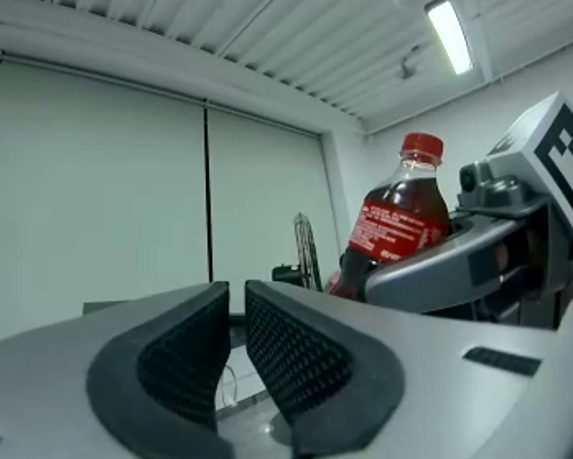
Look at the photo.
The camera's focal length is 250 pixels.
depth reading for point 392,99: 2.77 meters
point 172,275 camera range: 1.60 meters
point 330,37 → point 392,99 length: 1.49 meters
3D dist point 325,208 to point 172,275: 1.83 meters
sensor-to-point 213,91 distance: 1.73 meters
